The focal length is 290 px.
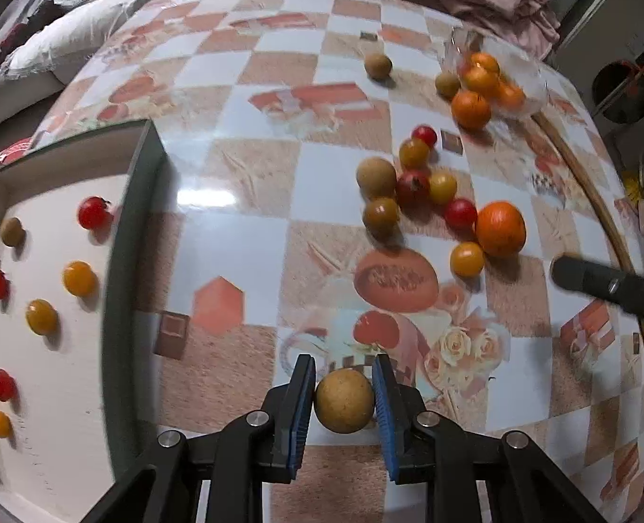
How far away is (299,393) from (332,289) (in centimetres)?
7.8

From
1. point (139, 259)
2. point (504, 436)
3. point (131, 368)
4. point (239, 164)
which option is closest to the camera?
point (504, 436)

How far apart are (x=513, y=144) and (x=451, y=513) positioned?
0.303 meters

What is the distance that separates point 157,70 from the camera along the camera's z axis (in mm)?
220

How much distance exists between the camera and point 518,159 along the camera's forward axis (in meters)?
0.223

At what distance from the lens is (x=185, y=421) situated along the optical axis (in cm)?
13.1

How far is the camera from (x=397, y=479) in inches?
2.35

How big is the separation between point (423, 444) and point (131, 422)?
0.498 ft

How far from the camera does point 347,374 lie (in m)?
0.111

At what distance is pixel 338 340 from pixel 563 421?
19.8 centimetres

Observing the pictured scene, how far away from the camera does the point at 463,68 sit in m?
0.220

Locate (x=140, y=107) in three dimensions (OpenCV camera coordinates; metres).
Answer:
(-0.164, -0.141, 0.200)

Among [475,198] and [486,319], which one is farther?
[475,198]

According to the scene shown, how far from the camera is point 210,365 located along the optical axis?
144 mm

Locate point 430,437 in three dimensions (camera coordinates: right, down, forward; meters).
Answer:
(0.029, 0.048, 0.066)

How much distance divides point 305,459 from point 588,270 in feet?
0.580

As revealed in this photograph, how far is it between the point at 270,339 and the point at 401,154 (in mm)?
149

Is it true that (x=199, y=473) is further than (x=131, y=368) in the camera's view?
No

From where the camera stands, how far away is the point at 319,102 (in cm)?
21.2

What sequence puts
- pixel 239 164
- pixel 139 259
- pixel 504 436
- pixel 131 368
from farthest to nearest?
pixel 239 164 → pixel 139 259 → pixel 131 368 → pixel 504 436

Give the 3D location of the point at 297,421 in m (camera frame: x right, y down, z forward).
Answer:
(-0.008, 0.048, 0.079)

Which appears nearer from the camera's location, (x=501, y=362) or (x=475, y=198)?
(x=501, y=362)

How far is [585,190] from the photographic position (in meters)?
0.226
